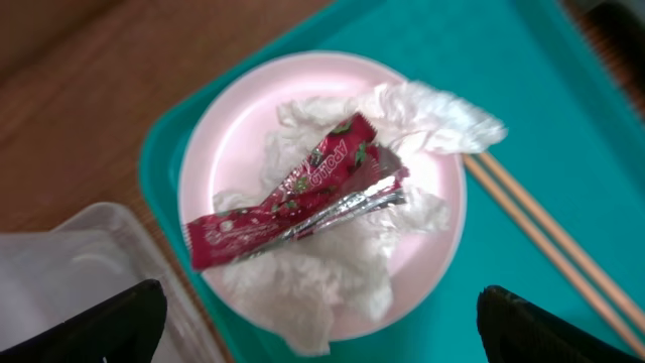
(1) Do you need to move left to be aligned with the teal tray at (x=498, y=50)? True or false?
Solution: false
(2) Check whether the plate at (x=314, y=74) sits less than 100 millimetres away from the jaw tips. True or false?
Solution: false
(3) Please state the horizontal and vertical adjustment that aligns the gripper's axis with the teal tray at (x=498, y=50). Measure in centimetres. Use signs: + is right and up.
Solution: (12.3, 5.5)
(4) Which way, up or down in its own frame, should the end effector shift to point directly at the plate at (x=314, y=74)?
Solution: up
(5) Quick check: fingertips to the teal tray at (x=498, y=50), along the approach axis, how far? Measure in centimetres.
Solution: 17.4
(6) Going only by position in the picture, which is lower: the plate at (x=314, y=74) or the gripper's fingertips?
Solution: the gripper's fingertips
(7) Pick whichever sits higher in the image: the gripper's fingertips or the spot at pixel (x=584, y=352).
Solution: the gripper's fingertips
